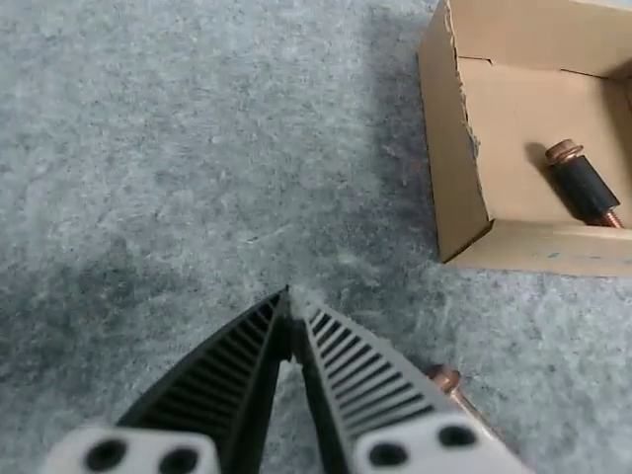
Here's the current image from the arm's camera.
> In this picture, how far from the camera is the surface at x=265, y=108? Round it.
25 cm.
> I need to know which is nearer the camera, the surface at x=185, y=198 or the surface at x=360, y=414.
The surface at x=360, y=414.
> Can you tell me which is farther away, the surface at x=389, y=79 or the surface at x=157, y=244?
The surface at x=389, y=79.
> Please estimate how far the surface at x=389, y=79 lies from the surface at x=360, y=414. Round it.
24 cm.
